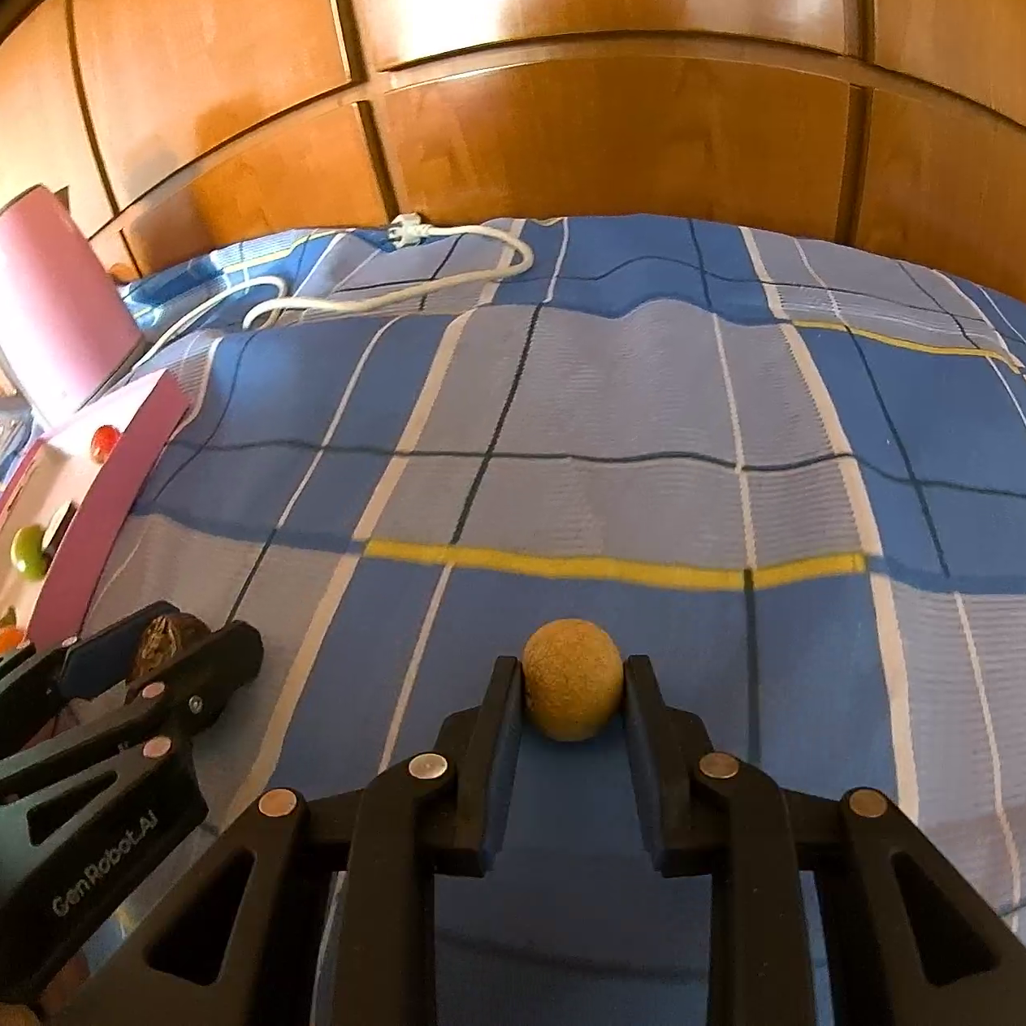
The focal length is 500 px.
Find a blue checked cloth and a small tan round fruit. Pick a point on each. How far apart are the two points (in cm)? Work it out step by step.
Blue checked cloth: at (890, 525), depth ≈ 14.5 cm
Small tan round fruit: at (570, 657), depth ≈ 11.0 cm
Gap in the image plane ≈ 11.3 cm
Depth gap = 14.5 - 11.0 = 3.5 cm
Straight-line distance = √(gap in the image plane² + depth gap²) = √(11.3² + 3.5²) = 11.8 cm
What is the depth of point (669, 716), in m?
0.10
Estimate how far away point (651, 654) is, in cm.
13.0
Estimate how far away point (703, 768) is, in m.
0.08
